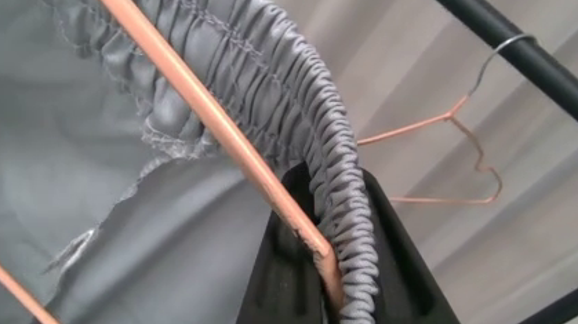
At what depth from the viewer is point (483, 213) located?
3.422ft

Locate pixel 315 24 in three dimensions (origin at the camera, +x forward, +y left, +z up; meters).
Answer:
(1.141, -0.065, 0.347)

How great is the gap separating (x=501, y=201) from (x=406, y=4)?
19.80 inches

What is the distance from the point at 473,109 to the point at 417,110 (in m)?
0.130

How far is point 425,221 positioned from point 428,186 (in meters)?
0.093

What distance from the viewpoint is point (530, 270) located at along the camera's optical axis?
104.2cm

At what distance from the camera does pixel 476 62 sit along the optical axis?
980 mm

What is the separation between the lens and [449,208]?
1079 millimetres

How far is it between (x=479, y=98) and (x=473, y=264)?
416 millimetres

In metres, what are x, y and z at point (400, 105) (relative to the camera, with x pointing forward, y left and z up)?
(1.092, -0.271, 0.137)

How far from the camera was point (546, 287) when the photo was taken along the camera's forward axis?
40.58 inches

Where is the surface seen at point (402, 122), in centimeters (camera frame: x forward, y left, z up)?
(109.8, -27.6, 9.8)

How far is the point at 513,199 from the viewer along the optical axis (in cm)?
100.2

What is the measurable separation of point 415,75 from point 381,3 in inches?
7.29

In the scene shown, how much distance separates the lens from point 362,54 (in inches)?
43.78

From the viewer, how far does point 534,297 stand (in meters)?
1.051

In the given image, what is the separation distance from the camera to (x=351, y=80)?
114.1 centimetres

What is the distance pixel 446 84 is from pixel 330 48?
11.84 inches
